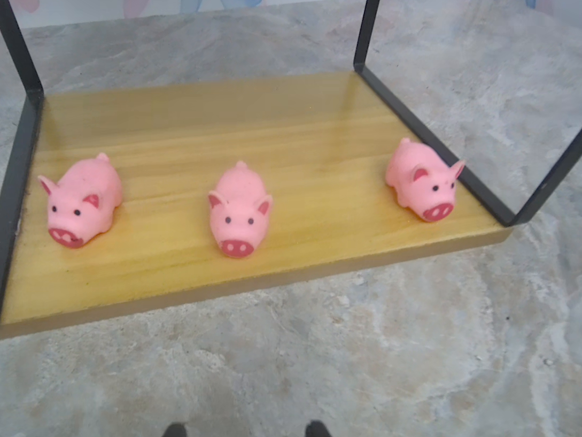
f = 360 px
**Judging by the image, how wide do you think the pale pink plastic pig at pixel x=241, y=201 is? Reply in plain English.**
My estimate is 3.4 cm.

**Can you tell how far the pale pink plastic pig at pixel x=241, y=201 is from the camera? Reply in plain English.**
It's 18.0 cm away.

